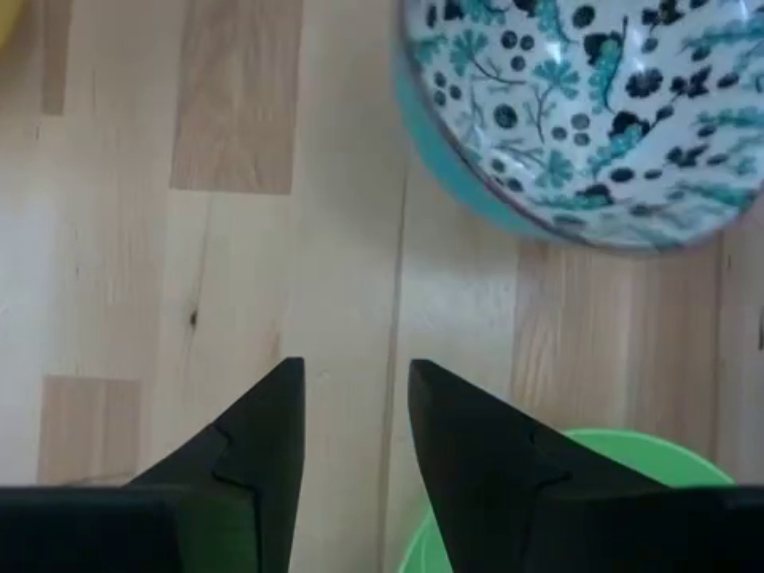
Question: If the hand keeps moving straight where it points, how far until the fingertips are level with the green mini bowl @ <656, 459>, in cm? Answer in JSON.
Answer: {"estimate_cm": 3.3}

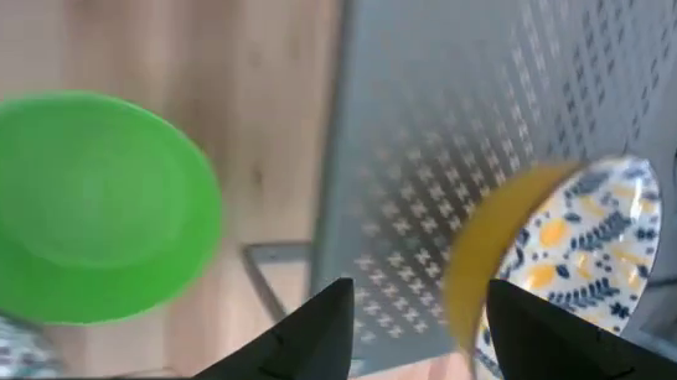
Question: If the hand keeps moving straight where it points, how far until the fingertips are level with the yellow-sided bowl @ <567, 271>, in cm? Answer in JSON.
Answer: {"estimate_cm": 9.8}

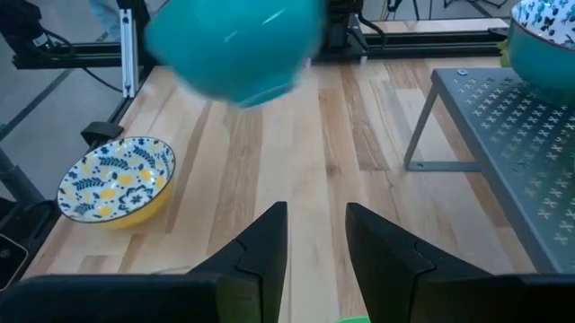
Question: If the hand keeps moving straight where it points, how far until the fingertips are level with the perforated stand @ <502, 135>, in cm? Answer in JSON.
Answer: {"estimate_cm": 11.5}

